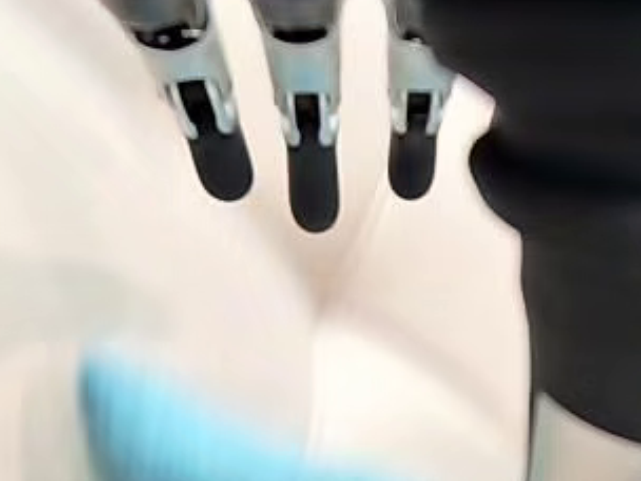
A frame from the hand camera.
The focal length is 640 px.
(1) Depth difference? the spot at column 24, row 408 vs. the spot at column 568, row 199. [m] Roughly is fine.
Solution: ~0.12 m.
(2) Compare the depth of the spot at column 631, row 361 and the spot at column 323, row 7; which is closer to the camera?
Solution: The spot at column 631, row 361.
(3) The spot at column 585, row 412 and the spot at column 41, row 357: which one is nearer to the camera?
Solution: The spot at column 585, row 412.
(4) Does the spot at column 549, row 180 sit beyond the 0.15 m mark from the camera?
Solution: No.
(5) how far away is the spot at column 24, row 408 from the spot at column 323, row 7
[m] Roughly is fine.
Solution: ~0.13 m.
